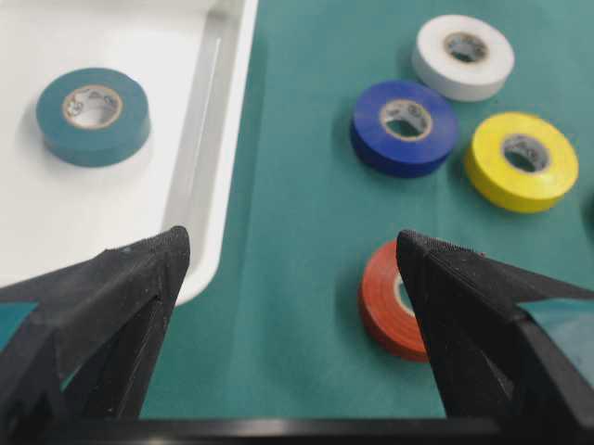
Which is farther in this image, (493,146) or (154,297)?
(493,146)

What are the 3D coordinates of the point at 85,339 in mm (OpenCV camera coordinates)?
(-33, 20, 97)

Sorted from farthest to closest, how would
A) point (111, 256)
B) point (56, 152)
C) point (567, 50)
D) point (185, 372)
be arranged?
point (567, 50), point (56, 152), point (185, 372), point (111, 256)

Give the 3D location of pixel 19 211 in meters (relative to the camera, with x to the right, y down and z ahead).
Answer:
(-0.163, -0.004, 0.359)

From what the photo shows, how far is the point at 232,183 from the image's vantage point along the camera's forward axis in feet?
1.276

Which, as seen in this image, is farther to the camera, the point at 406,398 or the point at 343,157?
the point at 343,157

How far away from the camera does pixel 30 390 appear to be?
0.286 ft

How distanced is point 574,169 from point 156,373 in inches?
11.90

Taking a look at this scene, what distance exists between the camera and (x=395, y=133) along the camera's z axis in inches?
16.74

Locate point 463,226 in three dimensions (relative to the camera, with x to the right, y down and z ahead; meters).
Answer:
(0.116, 0.005, 0.391)

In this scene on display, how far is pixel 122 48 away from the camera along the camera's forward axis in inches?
17.24

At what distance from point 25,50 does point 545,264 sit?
0.390m

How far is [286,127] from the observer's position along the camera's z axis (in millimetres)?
418

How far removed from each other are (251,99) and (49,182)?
150 millimetres

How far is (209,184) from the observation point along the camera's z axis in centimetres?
34.9

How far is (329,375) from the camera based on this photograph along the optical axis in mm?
330

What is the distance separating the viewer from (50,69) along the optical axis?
41.9cm

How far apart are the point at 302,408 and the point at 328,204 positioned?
0.134 m

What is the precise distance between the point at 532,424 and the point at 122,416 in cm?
7.8

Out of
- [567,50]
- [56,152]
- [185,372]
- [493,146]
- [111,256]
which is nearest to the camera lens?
[111,256]

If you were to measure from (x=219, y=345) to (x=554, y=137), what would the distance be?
0.273m

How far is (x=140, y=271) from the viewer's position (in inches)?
4.84

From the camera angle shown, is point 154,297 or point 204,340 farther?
point 204,340
